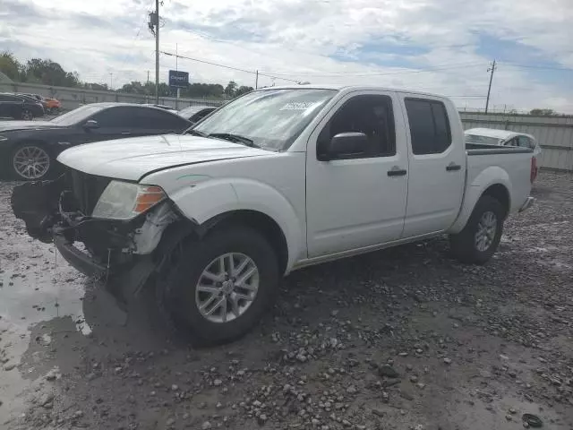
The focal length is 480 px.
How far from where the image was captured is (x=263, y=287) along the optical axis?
358cm

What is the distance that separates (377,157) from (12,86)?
43804 millimetres

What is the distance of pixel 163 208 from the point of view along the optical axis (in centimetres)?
303

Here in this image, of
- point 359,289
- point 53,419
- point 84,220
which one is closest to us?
point 53,419

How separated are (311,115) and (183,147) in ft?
3.51

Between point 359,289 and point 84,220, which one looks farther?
point 359,289

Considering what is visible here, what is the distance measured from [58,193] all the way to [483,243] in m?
4.60

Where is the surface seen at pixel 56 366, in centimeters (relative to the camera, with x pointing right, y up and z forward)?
(-148, -98, 311)

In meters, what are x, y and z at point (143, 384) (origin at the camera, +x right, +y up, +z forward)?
(-0.88, -1.05, 2.96)

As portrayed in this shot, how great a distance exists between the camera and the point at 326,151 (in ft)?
12.6

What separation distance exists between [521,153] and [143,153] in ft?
15.5

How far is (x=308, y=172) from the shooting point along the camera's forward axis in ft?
12.3

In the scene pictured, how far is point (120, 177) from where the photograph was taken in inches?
124

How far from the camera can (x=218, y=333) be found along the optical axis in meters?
3.38

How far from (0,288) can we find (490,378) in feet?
13.4

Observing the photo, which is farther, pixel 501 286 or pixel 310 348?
pixel 501 286

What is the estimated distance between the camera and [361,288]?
473 centimetres

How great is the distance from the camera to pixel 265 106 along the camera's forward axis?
4.44 m

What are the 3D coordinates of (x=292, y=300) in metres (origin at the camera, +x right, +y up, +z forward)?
(0.05, -0.77, 4.34)

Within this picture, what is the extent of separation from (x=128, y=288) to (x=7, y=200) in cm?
567

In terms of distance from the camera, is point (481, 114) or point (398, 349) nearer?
point (398, 349)

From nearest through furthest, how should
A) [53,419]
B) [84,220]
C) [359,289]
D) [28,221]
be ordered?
[53,419] < [84,220] < [28,221] < [359,289]

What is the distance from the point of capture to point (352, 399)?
9.63ft
